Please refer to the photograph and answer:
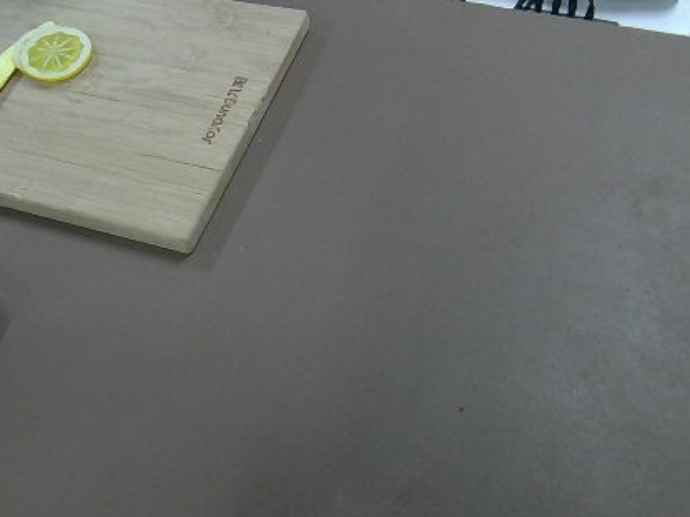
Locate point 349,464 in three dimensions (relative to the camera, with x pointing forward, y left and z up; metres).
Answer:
(0.438, -0.003, -0.118)

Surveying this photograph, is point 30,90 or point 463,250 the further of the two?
point 30,90

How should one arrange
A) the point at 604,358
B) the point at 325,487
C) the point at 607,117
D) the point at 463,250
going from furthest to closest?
the point at 607,117, the point at 463,250, the point at 604,358, the point at 325,487

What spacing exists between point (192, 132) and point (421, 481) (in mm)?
304

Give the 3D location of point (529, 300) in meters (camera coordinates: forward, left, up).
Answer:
(0.489, -0.114, -0.026)

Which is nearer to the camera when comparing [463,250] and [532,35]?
[463,250]

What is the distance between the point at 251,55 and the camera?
2.004 ft

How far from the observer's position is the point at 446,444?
0.441m

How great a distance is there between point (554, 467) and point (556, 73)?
0.999 feet

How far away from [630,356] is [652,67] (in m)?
0.240

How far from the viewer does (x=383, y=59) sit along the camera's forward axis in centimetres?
62.0

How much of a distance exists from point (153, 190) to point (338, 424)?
218 mm

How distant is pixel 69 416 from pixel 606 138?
0.407m

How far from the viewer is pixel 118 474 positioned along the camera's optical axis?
44.3 centimetres

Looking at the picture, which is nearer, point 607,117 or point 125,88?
point 607,117

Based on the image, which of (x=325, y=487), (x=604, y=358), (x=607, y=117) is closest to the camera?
(x=325, y=487)

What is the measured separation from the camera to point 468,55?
2.009 feet

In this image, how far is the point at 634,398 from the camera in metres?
0.448

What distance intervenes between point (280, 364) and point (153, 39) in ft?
1.037

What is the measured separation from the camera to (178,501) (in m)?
0.432

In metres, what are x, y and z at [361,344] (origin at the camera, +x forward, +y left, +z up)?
(0.480, -0.010, -0.054)

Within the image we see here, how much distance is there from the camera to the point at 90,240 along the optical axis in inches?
21.39

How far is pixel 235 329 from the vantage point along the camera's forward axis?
19.41 inches
